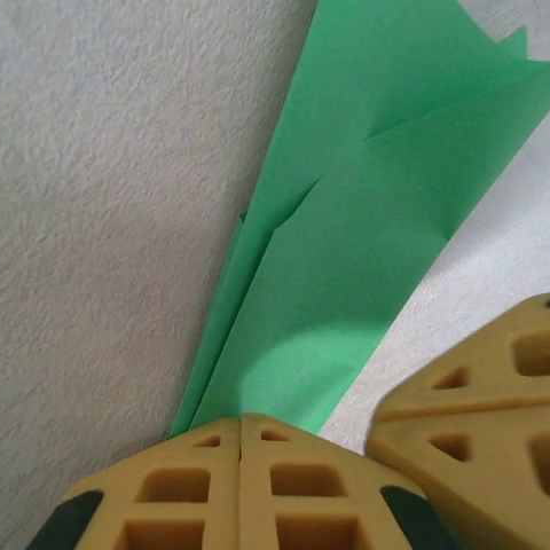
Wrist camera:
Pointing the fingers straight at the paper at 410,109 calls for a shift of 37 mm to the right and 61 mm up.
Depth-wise, along the approach, the paper at 410,109 lies in front of the fingers by 33 mm.
